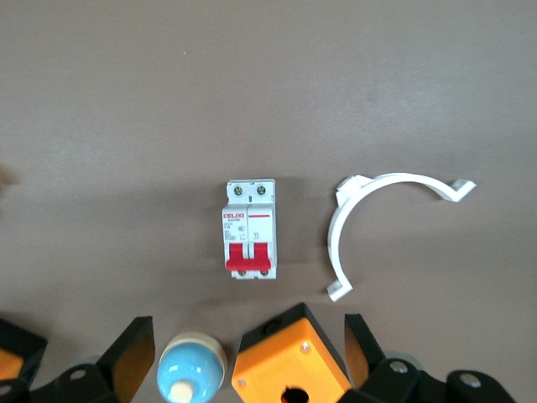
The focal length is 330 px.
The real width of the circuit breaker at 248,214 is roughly 3.7 cm.
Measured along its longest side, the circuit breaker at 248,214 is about 7.8 cm.
